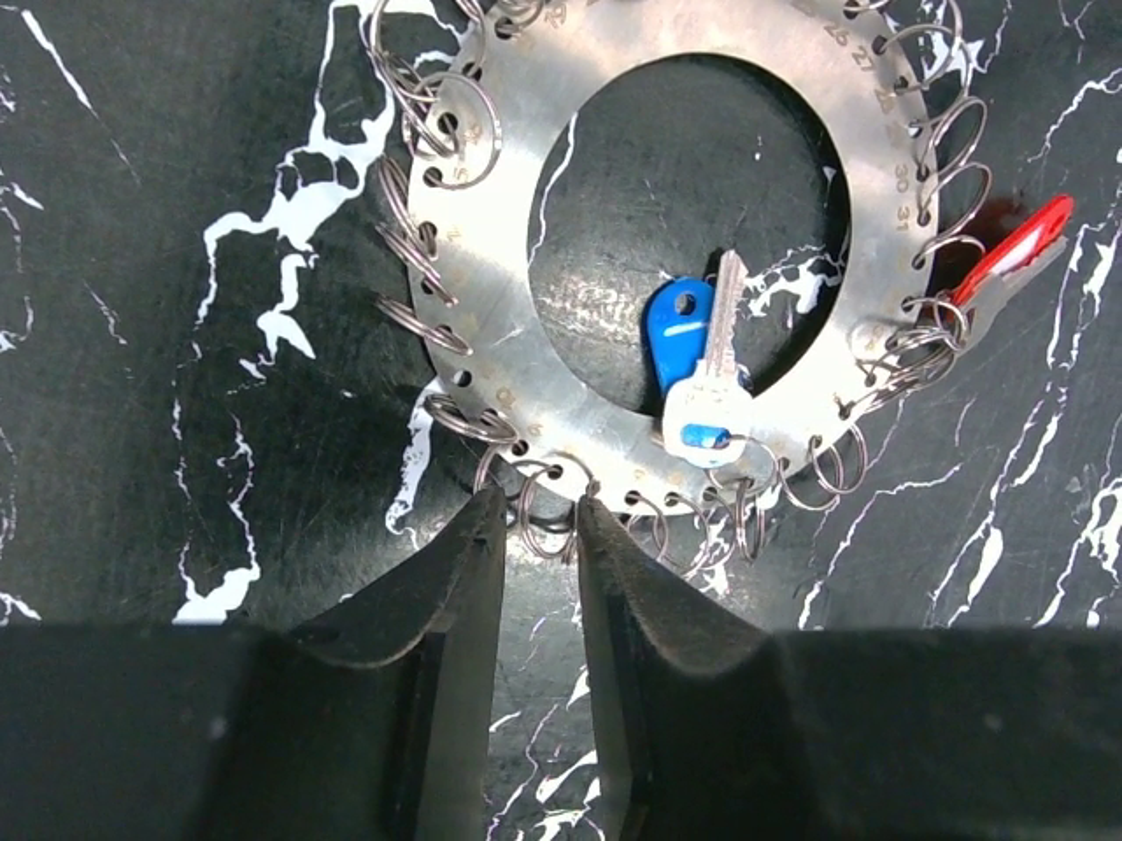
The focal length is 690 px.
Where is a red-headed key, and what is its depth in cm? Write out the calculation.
Location: (1017, 246)
Opposite edges: (967, 316), (1072, 201)
Apparent size = √((1072 - 967)² + (316 - 201)²) = 156 px
True size ≈ 4.2 cm
Distance = focal length · true size / apparent size = 690 · 4.2 / 156 = 18.6 cm
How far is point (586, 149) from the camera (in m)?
0.16
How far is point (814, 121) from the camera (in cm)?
17.3
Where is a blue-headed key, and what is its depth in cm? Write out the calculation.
Location: (675, 325)
Opposite edges: (695, 279), (703, 466)
Apparent size = √((703 - 695)² + (466 - 279)²) = 187 px
True size ≈ 4.8 cm
Distance = focal length · true size / apparent size = 690 · 4.8 / 187 = 17.7 cm
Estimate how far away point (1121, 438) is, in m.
0.24
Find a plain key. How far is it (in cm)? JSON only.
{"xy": [719, 351], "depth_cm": 17.3}
